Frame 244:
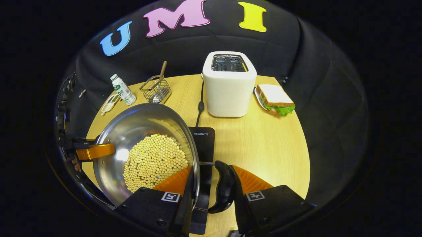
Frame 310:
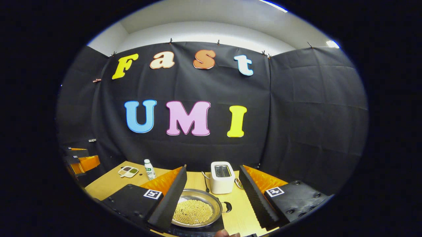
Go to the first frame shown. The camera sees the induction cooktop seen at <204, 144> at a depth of 23 centimeters.
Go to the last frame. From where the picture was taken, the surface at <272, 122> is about 98 centimeters away.
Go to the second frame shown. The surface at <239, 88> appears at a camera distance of 92 centimeters.
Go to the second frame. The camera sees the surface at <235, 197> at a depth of 45 centimeters.
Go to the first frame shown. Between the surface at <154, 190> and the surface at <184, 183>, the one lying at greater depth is the surface at <184, 183>.
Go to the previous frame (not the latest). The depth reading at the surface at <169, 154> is 19 centimeters.
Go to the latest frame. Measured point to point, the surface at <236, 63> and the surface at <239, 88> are 32 centimeters apart.
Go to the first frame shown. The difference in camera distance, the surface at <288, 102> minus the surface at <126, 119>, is 7 centimeters.
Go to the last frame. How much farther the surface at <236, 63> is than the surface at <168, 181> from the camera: 82 centimeters.
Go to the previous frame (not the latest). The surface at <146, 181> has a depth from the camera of 16 centimeters.
